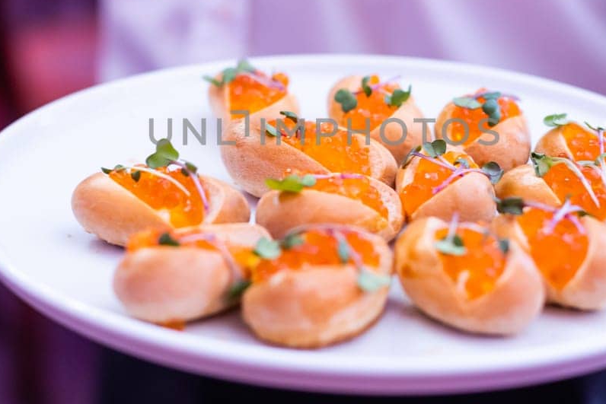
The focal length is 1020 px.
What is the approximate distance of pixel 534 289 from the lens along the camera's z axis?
55cm

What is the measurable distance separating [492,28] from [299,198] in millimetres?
414

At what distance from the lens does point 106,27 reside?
1.10 metres

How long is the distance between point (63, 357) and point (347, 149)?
145cm

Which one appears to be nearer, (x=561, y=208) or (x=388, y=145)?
(x=561, y=208)

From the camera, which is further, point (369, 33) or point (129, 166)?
point (369, 33)

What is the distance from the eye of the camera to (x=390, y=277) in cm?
58

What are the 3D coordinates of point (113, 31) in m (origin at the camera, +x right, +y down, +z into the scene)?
(-0.20, -0.18, 1.08)

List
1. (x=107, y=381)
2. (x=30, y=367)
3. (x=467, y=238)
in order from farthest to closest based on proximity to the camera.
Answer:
(x=30, y=367) > (x=107, y=381) > (x=467, y=238)

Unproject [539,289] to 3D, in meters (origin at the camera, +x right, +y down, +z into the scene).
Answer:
(0.13, 0.05, 0.55)

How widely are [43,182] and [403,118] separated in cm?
25

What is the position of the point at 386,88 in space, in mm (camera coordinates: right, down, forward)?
(61, -84, 749)

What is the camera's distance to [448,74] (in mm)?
799

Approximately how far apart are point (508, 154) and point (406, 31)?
307 millimetres

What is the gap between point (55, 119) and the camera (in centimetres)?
71

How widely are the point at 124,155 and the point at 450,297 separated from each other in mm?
269

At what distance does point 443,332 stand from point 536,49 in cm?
49

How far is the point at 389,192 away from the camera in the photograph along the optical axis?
0.67 meters

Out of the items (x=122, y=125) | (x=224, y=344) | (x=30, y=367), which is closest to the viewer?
(x=224, y=344)

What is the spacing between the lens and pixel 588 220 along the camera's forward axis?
1.97 feet

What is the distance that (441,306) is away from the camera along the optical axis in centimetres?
54

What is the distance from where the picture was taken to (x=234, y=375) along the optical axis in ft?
1.58

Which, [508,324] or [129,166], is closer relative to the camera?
[508,324]
